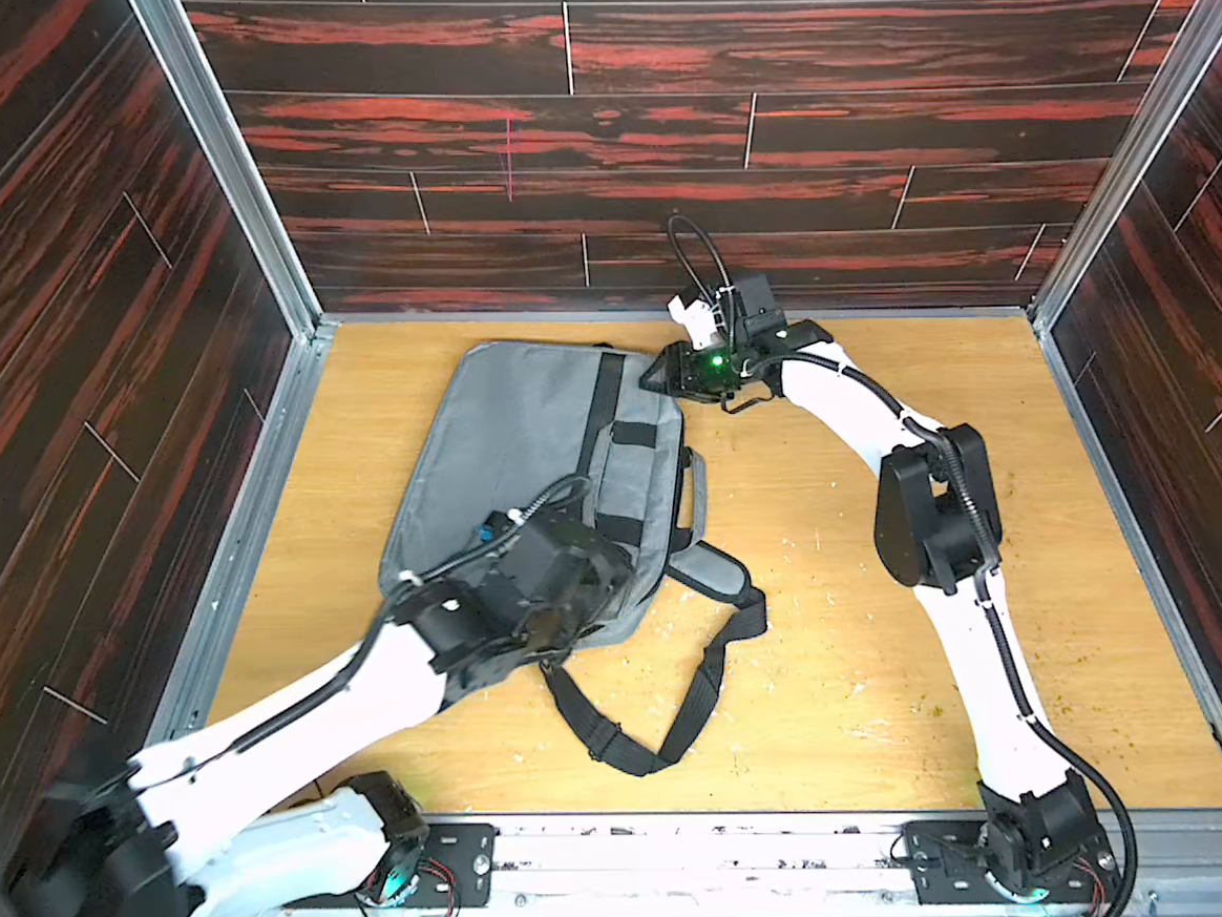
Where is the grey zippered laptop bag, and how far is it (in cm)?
(479, 422), 103.2 cm
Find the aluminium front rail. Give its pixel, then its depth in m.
(604, 882), 0.751 m
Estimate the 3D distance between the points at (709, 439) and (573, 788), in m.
0.478
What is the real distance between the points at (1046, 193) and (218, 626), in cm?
123.1
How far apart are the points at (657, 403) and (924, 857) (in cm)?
57.6
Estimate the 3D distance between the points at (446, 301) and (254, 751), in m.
0.865
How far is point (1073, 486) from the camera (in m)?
1.030
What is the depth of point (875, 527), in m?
0.696
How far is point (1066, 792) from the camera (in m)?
0.659
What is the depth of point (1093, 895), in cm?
72.9
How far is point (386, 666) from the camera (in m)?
0.519
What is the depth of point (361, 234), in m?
1.133
